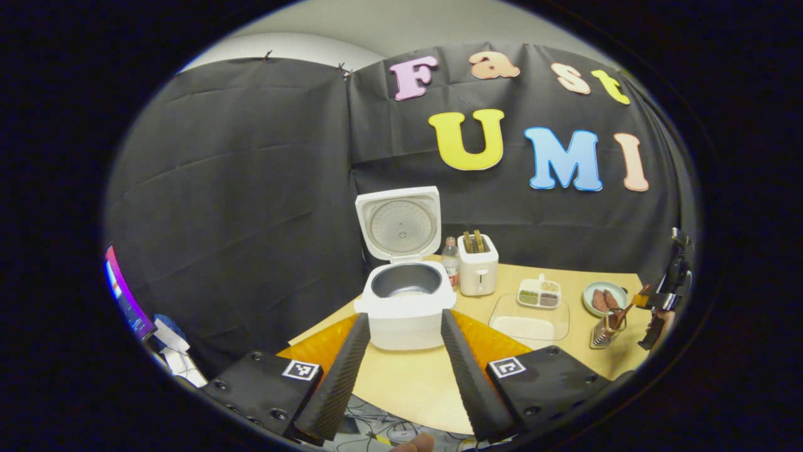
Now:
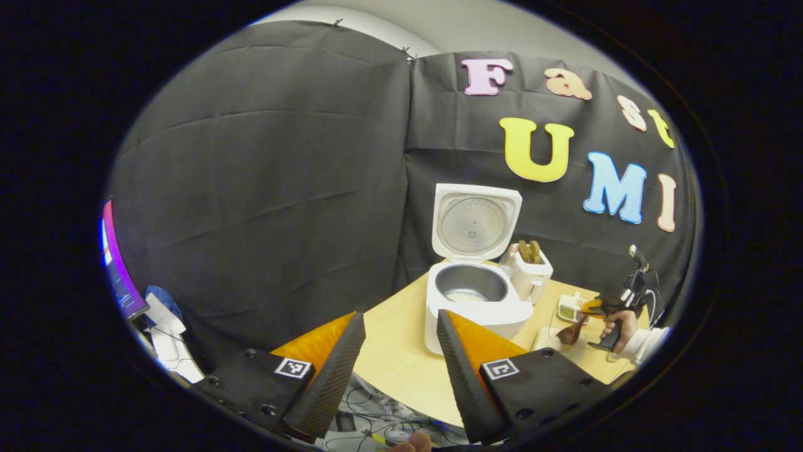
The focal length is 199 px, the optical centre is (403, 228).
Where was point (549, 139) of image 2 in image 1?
[479, 126]
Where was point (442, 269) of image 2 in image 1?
[379, 271]
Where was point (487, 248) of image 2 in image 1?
[422, 245]
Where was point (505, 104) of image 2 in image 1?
[433, 101]
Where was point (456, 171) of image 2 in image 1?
[399, 177]
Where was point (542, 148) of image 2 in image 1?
[475, 136]
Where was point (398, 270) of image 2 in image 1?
hidden
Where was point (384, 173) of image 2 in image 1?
[333, 190]
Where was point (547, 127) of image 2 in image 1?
[475, 114]
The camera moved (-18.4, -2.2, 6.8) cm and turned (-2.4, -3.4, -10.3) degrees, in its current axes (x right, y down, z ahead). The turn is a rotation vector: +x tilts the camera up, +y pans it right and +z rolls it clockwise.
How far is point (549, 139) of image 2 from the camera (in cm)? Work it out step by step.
Match in image 1: (479, 126)
Lens distortion: too large to triangulate
Depth by eye: about 66.4 cm
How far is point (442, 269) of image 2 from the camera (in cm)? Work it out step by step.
Match in image 1: (379, 271)
Lens distortion: small
Without the rotation = (379, 271) rotated by (2.4, 3.4, 10.3) degrees = (385, 258)
Parallax in x = 385 - 442 = -57 px
Pixels from centre = 385 - 403 = -18 px
Depth = (focal length * move right - pixels from centre * move ahead) / parallax = (199 * (-18.4) - (-18) * 6.8) / (-57) = (-3661.6 - (-122.4)) / (-57) = -3539.2 / (-57) = 62.1 cm
